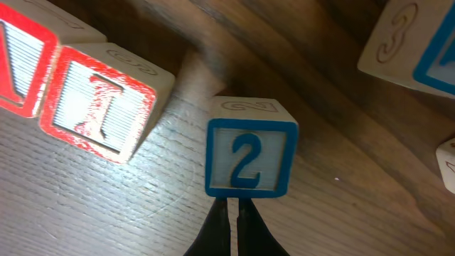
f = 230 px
**Tell me how wide the block at (253, 127) is. Roughly is fine.**
3cm.

**In the actual world, the block at (253, 127) is how far from the cube at (38, 27)? Roughly is fine.**
7cm.

